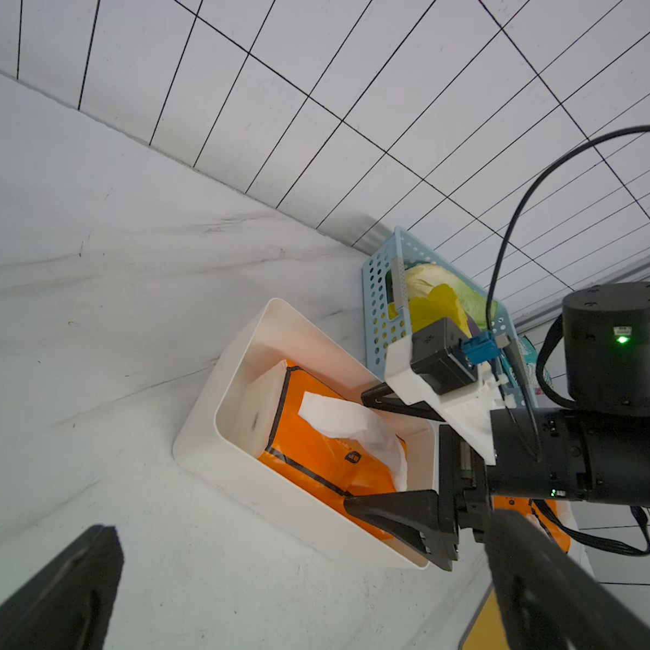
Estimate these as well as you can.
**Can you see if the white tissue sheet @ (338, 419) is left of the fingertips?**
No

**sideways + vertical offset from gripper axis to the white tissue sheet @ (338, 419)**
4.4 cm to the right, 10.2 cm down

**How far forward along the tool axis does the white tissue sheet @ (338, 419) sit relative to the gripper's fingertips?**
16.7 cm

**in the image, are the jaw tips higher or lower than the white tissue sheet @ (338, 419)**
Lower

